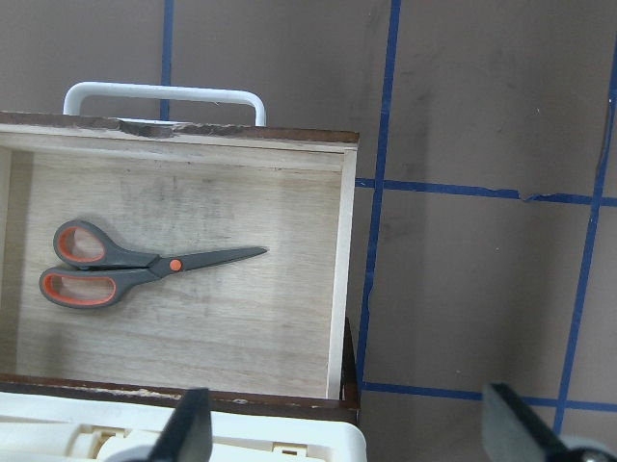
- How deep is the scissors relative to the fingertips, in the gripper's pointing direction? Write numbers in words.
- Two hundred thirty-one millimetres.
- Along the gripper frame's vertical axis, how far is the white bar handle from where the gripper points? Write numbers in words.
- One hundred fifty-five millimetres up.
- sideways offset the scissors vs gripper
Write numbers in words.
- One hundred eighty-eight millimetres to the left.
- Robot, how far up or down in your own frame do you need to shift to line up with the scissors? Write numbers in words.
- Three millimetres up.
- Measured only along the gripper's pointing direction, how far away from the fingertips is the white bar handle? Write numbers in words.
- Two hundred twenty-three millimetres.
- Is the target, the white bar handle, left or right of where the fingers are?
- Left.
